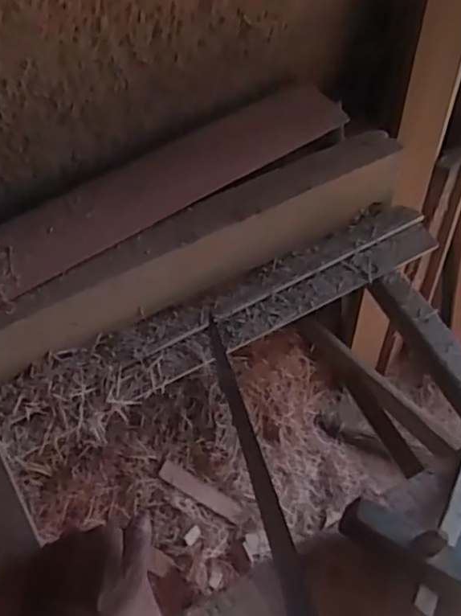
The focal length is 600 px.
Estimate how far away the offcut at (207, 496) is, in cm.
118.5
